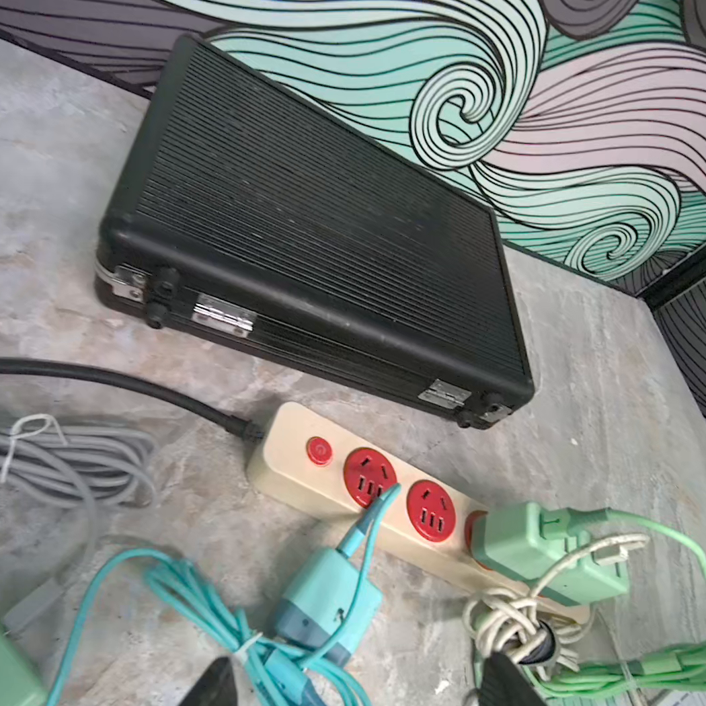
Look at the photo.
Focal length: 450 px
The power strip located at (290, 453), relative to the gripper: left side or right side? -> Left.
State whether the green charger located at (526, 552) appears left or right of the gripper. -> Right.
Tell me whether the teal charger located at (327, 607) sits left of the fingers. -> Yes.
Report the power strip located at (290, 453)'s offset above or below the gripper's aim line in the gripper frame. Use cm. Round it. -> Down by 5 centimeters.
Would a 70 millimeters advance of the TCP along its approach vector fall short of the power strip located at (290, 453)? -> Yes.
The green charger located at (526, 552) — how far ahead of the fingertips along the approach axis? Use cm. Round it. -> ~13 centimeters.
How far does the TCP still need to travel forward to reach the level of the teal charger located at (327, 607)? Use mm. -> ~96 millimeters.
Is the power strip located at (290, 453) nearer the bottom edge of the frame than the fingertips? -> No.
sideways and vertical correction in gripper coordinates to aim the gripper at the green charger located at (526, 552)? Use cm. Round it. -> Right by 9 centimeters / down by 9 centimeters.
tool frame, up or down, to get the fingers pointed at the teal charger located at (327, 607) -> Down.
